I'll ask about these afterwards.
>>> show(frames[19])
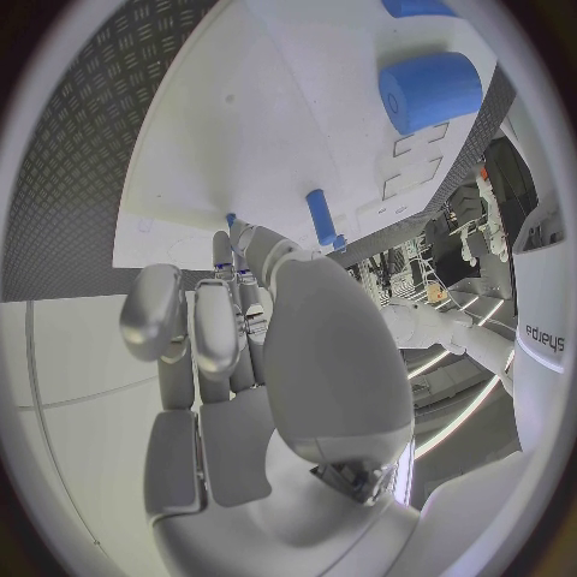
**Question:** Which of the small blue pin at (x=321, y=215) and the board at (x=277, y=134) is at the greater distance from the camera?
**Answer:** the small blue pin

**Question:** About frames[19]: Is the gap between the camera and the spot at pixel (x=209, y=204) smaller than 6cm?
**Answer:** no

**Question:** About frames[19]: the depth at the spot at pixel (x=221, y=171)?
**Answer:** around 9.2cm

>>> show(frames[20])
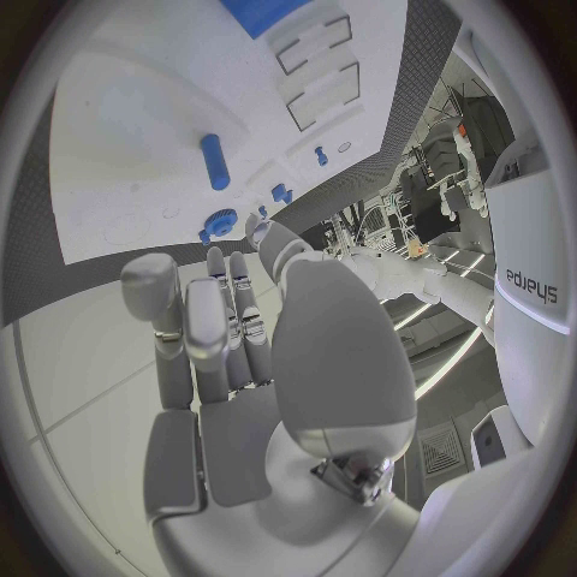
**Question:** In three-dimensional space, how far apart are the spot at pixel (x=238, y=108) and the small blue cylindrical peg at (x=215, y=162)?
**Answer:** around 4.2cm

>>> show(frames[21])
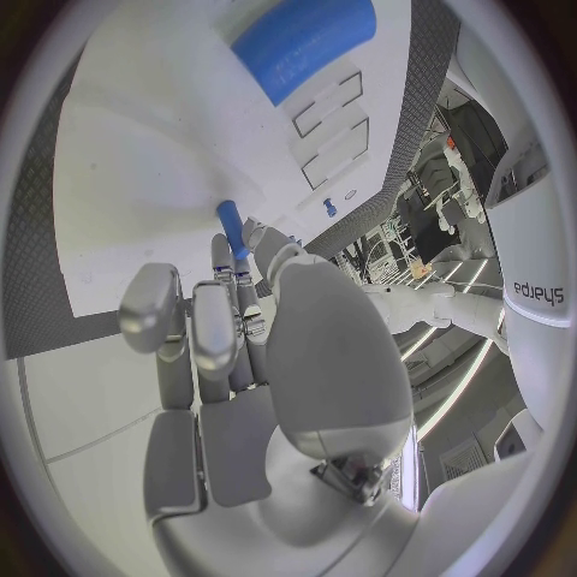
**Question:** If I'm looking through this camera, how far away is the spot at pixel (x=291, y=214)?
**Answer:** around 20.4cm

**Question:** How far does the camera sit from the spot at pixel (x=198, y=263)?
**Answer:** around 18.8cm

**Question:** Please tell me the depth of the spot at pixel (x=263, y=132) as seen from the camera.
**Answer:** around 8.8cm

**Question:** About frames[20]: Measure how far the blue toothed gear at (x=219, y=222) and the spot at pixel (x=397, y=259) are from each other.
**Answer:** around 44.8cm

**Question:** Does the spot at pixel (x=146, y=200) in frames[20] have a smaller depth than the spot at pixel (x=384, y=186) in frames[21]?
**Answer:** yes

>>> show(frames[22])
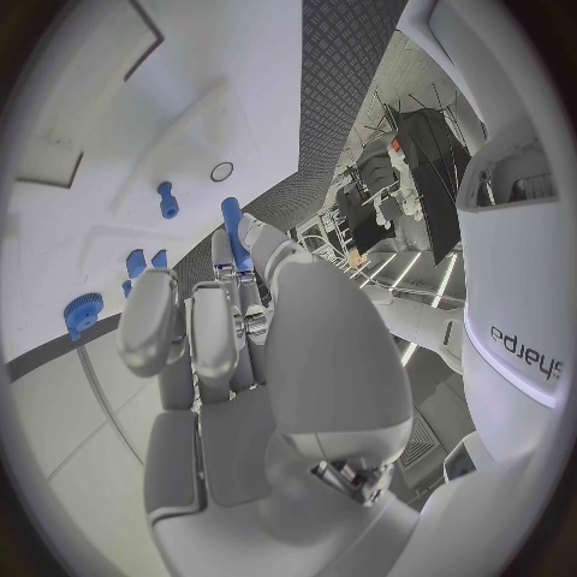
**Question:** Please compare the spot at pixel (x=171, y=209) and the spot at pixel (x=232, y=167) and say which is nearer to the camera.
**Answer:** the spot at pixel (x=171, y=209)

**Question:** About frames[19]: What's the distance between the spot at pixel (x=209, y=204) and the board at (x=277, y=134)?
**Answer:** around 6.9cm

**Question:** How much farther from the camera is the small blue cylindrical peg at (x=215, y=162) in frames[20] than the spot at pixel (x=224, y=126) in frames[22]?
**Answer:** 2.2cm

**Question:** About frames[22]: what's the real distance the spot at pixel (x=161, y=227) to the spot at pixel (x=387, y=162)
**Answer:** around 181.6cm

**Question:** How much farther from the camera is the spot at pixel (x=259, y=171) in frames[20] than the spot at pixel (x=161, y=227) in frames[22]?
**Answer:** 6.2cm

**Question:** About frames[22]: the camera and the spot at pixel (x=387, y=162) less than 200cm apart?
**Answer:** yes

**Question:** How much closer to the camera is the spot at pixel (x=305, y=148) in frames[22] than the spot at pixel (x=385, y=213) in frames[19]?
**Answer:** 5.5cm

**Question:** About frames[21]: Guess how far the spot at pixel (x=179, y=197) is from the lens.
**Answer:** around 9.7cm

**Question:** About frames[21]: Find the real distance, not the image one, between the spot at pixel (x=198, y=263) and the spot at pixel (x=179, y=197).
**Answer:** around 10.1cm

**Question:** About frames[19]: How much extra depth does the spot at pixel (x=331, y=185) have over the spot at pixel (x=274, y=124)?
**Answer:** around 6.4cm

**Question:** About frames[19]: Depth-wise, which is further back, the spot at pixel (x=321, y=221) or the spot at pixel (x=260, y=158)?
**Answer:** the spot at pixel (x=321, y=221)

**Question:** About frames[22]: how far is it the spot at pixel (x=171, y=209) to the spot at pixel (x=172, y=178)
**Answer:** around 2.0cm

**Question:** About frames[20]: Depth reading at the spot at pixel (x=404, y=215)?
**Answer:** around 255.5cm

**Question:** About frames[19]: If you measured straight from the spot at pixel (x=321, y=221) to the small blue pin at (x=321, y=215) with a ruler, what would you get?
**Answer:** around 0.4cm

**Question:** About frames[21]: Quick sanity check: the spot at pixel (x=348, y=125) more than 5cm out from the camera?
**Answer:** yes

